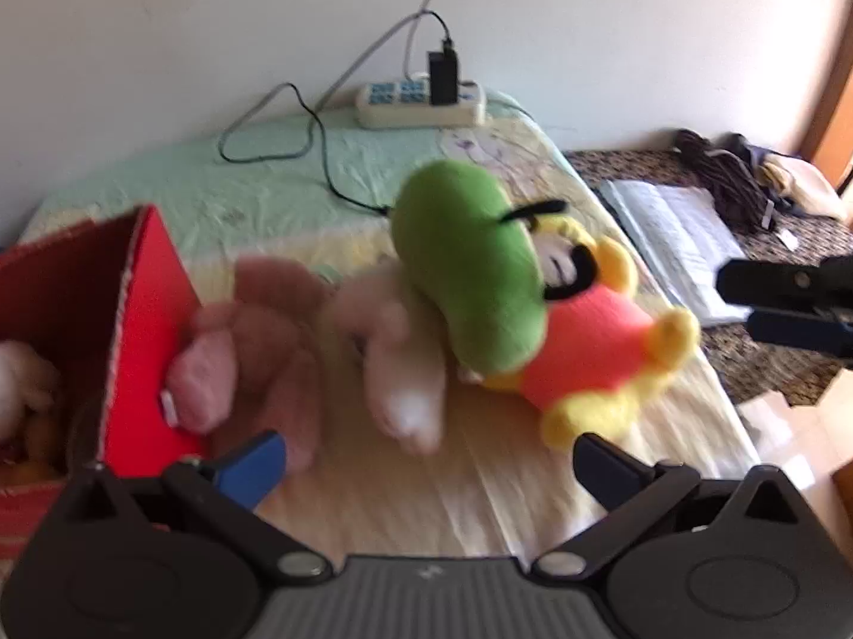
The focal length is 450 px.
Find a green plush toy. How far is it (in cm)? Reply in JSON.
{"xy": [474, 263], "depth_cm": 22.4}
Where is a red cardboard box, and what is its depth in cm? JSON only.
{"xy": [103, 298], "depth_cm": 27.5}
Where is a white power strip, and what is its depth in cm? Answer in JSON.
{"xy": [384, 105], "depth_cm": 51.5}
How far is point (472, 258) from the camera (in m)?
0.224
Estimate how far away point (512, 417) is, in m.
0.293
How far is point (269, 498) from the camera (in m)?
0.254
